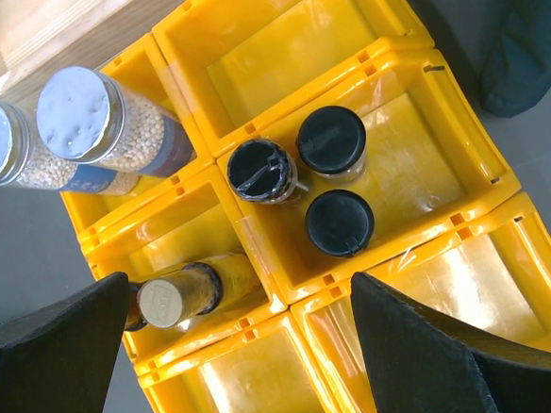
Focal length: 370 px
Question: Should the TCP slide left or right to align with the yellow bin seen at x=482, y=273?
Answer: right

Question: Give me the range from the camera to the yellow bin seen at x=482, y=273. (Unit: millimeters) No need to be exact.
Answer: approx. 291 mm

